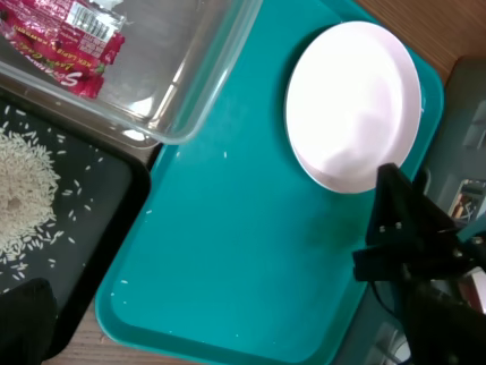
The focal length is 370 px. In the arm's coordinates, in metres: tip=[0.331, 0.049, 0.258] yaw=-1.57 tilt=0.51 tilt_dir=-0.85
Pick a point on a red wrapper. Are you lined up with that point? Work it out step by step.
Red wrapper: pixel (61, 32)
Going straight down, the gripper lands at: (119, 169)
Gap right in the image: about -0.043 m
Gap up in the image: about 0.109 m
Image right, in the arm's axes = (cos(yaw), sin(yaw)) = (cos(-1.57), sin(-1.57)) = (0.001, -1.000)
Image up, in the arm's axes = (-sin(yaw), cos(yaw)) = (1.000, 0.001)
Move = gap right * image right + gap up * image up = -0.043 * (0.001, -1.000) + 0.109 * (1.000, 0.001) = (0.109, 0.043) m
Target = tip + move = (0.331, 0.049) + (0.109, 0.043) = (0.440, 0.092) m
Distance to move = sqrt(0.109^2 + 0.043^2) = 0.117 m
Lined up (within 0.02 m)? 0.117 >= 0.02, so no
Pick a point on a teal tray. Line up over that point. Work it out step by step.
Teal tray: pixel (229, 293)
Going straight down, the gripper lands at: (119, 169)
Gap right in the image: about 0.112 m
Gap up in the image: about -0.140 m
Image right, in the arm's axes = (cos(yaw), sin(yaw)) = (cos(-1.57), sin(-1.57)) = (0.001, -1.000)
Image up, in the arm's axes = (-sin(yaw), cos(yaw)) = (1.000, 0.001)
Move = gap right * image right + gap up * image up = 0.112 * (0.001, -1.000) + (-0.140) * (1.000, 0.001) = (-0.140, -0.112) m
Target = tip + move = (0.331, 0.049) + (-0.140, -0.112) = (0.191, -0.063) m
Distance to move = sqrt((-0.140)^2 + (-0.112)^2) = 0.179 m
Lined up already (within 0.02 m)? 0.179 >= 0.02, so no
